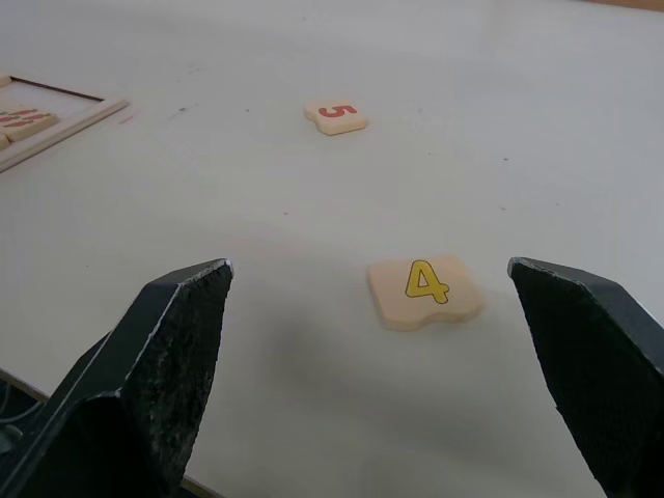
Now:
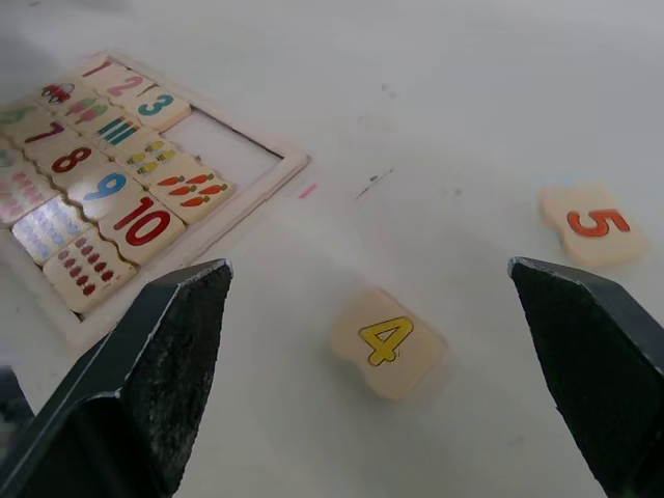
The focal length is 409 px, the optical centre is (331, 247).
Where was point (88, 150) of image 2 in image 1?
out of view
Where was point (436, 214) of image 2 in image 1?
[230, 120]
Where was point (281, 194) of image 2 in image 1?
[103, 121]
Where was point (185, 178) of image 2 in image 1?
[7, 113]
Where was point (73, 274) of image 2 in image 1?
out of view
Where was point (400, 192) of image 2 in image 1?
[203, 112]
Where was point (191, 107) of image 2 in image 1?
[11, 77]
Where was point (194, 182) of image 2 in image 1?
[17, 114]
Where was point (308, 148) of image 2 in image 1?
[125, 95]
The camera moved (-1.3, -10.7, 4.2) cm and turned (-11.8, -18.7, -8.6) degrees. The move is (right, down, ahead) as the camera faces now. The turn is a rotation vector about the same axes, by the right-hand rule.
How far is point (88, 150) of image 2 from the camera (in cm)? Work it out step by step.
Match in image 1: out of view, so can't triangulate
Depth ≈ 22.1 cm
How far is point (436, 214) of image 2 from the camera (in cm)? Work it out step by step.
Match in image 1: (230, 120)
Lens distortion: small
Without the rotation = (230, 120) rotated by (11.8, 18.7, 8.6) degrees = (391, 18)
Disparity in y = 18 - 214 = -196 px
Pixels from centre = 18 - 247 = -229 px
Depth = (focal length · move down - pixels from centre · move ahead) / disparity = (409 · (-10.7) - (-229) · 4.2) / (-196) = (-4376.3 - (-961.8)) / (-196) = -3414.5 / (-196) = 17.4 cm
